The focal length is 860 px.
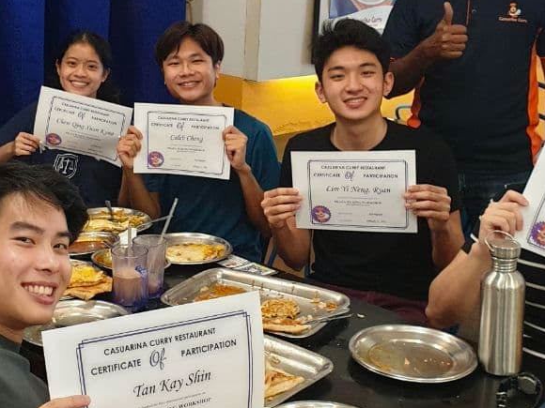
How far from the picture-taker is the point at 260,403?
1437 mm

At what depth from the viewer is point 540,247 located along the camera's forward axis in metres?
1.81

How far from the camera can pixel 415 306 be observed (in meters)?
2.41

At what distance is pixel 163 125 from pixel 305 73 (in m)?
1.59

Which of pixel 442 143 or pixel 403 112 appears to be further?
pixel 403 112

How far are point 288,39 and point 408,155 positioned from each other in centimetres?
187

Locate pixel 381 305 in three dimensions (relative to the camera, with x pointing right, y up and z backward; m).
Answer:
(0.29, -0.27, -2.38)

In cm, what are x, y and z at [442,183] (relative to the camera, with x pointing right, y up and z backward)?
(48, 6, -249)

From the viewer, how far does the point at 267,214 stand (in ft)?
7.72

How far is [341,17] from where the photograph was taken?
4087mm

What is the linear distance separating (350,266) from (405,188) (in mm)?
380

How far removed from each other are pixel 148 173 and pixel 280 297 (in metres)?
0.86

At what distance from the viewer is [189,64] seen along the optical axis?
2.82 m

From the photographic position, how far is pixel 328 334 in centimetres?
203

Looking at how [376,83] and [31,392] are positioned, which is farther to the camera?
[376,83]

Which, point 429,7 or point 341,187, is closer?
point 341,187

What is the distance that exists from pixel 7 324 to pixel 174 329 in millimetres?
278

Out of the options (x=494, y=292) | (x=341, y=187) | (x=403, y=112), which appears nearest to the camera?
(x=494, y=292)

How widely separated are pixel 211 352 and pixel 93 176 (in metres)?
1.86

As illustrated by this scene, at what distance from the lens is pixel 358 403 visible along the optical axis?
68.4 inches

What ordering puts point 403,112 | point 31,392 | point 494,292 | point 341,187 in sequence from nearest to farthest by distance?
point 31,392, point 494,292, point 341,187, point 403,112

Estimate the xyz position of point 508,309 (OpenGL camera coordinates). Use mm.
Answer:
(472, -210, -1803)

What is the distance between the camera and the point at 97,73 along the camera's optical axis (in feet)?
10.1
